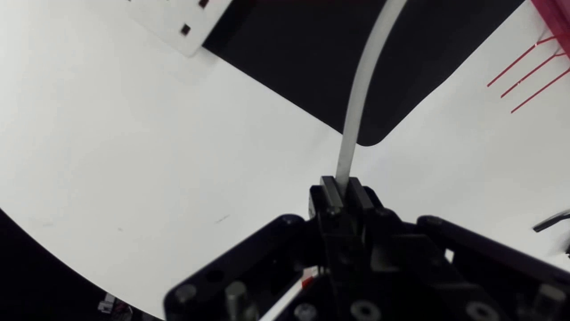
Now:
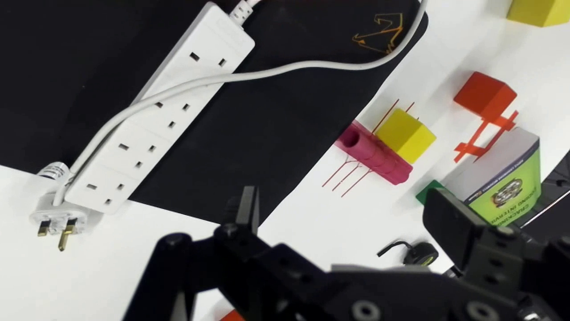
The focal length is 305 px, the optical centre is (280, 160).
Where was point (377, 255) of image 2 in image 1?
[534, 229]
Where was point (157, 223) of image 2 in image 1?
[246, 106]
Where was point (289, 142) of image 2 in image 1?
out of view
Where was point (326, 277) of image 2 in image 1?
on the gripper
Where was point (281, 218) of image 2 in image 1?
[413, 134]
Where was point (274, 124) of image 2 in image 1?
out of view
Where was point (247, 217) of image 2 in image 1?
on the gripper
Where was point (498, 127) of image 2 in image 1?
out of view
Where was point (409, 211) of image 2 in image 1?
out of view
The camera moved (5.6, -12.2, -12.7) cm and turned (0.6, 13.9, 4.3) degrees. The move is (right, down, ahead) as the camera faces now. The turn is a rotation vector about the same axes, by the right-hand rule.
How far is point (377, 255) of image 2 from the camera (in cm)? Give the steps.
Match in image 1: (534, 229)
Lens distortion: small
Without the rotation = (534, 229) rotated by (-0.6, -13.9, -4.3) degrees = (432, 208)
Disparity in x = 432 - 377 = 55 px
Pixels from centre = 432 - 280 = 152 px
Depth = (focal length * move right - pixels from centre * move ahead) / disparity = (305 * 5.6 - 152 * (-12.7)) / 55 = (1708 - (-1930.4)) / 55 = 3638.4 / 55 = 66.2 cm
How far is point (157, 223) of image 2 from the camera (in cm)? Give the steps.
Match in image 1: (246, 106)
Lens distortion: small
Without the rotation = (246, 106) rotated by (-0.6, -13.9, -4.3) degrees = (163, 112)
Disparity in y = 112 - 223 = -111 px
Pixels from centre = 112 - 160 = -48 px
Depth = (focal length * move down - pixels from centre * move ahead) / disparity = (305 * (-12.2) - (-48) * (-12.7)) / (-111) = (-3721 - 609.6) / (-111) = -4330.6 / (-111) = 39.0 cm
